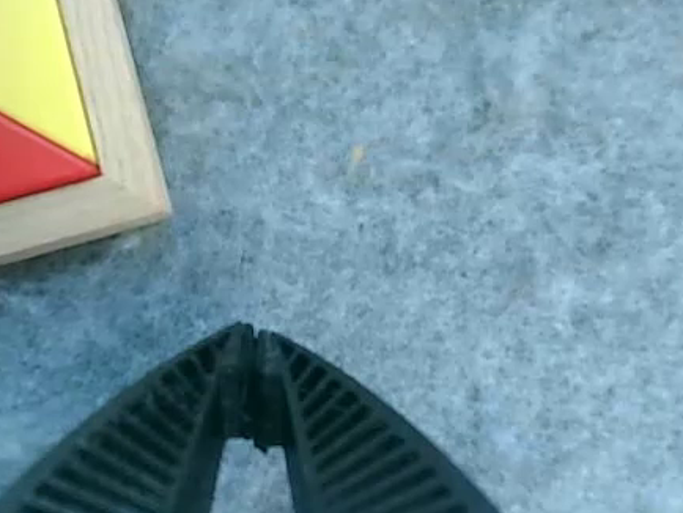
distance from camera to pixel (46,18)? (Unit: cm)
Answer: roughly 13.1 centimeters
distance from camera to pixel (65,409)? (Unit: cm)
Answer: roughly 13.4 centimeters
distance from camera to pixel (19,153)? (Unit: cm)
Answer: roughly 12.7 centimeters
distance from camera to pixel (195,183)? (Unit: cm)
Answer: roughly 13.9 centimeters
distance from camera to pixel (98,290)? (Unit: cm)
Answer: roughly 13.6 centimeters
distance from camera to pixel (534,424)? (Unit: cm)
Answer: roughly 14.0 centimeters
